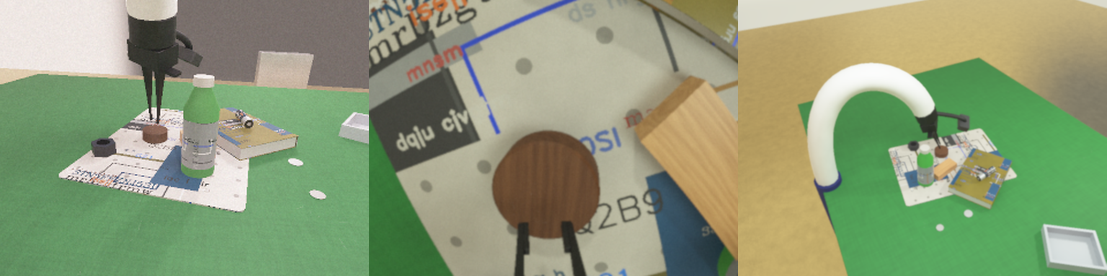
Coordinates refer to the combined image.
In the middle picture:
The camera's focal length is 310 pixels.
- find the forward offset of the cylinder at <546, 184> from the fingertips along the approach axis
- 0.020 m.
